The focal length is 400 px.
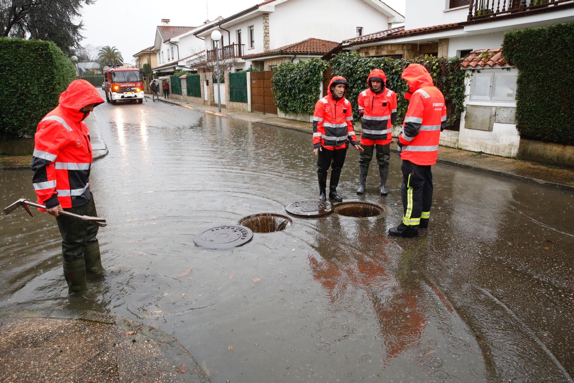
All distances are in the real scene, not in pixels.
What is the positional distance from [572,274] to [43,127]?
16.6 ft

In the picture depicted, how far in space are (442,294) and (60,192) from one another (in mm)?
3512

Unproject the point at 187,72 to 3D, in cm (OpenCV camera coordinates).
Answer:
(-1081, -1291, 4366)

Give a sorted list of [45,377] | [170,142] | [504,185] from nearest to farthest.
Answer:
[45,377], [504,185], [170,142]

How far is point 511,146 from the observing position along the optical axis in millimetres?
9211

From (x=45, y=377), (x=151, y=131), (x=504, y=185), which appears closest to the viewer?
(x=45, y=377)

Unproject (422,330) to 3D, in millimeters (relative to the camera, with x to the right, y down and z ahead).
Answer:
(1046, 1074, 3107)

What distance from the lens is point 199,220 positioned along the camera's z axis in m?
5.62

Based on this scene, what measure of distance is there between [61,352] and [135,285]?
42.9 inches

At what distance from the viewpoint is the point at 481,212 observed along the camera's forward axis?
5844 millimetres

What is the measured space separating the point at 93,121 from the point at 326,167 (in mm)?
17174

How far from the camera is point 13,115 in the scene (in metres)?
10.0

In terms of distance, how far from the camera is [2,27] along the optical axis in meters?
20.9

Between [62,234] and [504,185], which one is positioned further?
[504,185]

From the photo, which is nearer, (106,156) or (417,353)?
(417,353)

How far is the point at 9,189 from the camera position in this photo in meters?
7.36

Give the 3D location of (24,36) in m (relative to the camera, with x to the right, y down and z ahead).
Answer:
(-14.99, -8.85, 23.03)

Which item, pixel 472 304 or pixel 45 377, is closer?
pixel 45 377

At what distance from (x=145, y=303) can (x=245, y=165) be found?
5789mm

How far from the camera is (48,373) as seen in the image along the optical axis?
8.52 ft

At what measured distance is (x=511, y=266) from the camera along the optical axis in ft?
13.6

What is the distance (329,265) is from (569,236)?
307cm

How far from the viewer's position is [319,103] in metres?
6.16
